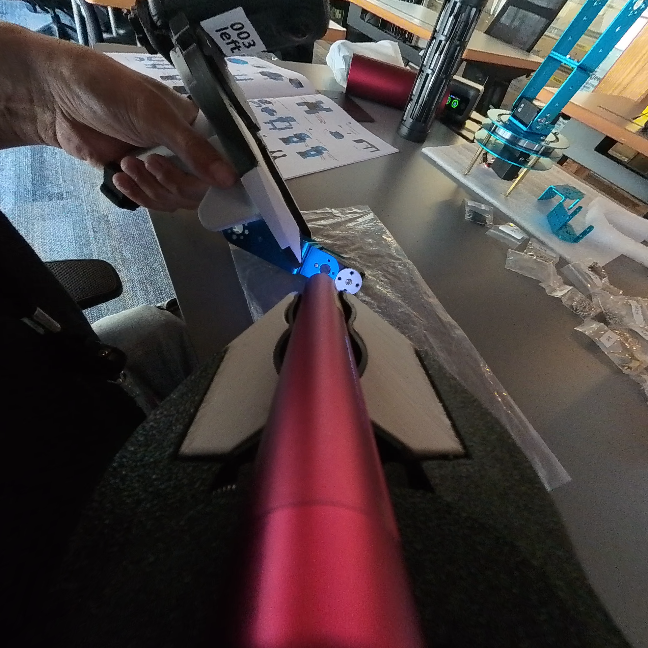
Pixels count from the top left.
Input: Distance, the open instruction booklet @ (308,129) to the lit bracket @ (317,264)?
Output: Around 13.1 inches.
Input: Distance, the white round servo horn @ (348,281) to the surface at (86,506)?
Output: Around 8.2 inches.
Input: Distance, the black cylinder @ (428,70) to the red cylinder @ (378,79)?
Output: Around 5.9 inches.
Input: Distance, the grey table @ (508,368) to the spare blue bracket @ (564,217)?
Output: Around 10.8 inches.
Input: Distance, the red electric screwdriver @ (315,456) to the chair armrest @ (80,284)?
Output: Around 16.0 inches.
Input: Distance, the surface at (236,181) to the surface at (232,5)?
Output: Around 4.0 inches.
